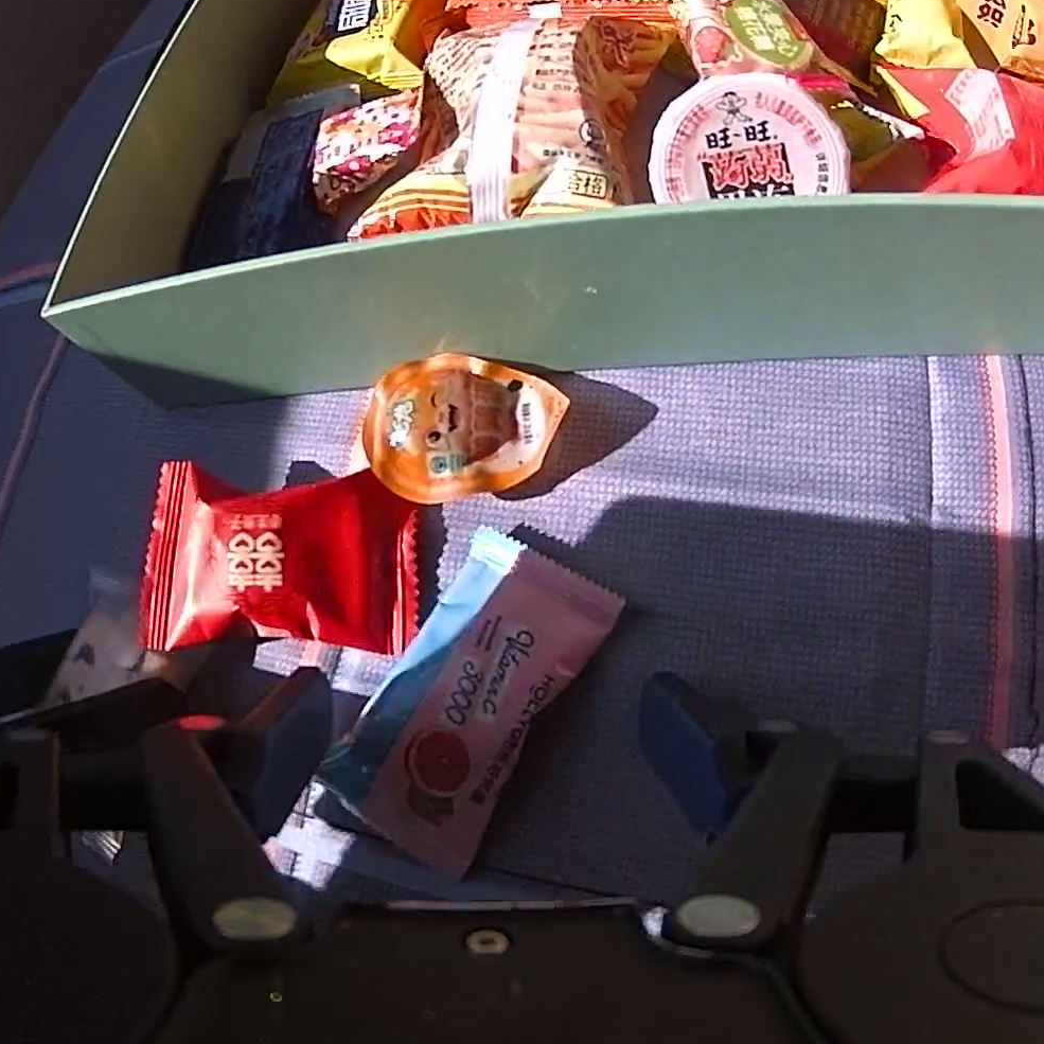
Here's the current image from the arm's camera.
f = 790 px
the small candy packet at [430, 751] major axis length - 7.3 centimetres.
the small candy packet at [430, 751] distance from the green box at [861, 273] - 13.8 centimetres.
the small candy packet at [430, 751] width estimate - 3.3 centimetres.
